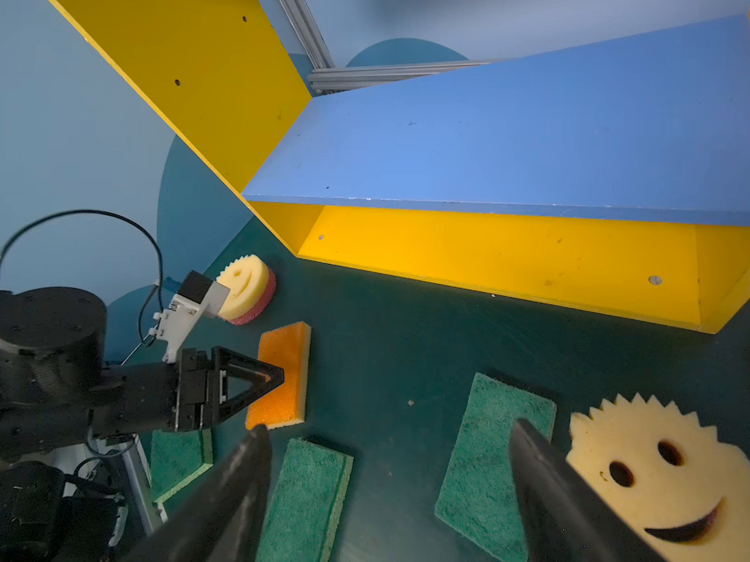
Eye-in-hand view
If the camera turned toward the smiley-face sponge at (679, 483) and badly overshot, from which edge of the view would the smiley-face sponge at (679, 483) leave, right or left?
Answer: left
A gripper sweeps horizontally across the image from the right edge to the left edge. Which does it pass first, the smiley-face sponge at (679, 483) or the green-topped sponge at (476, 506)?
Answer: the smiley-face sponge
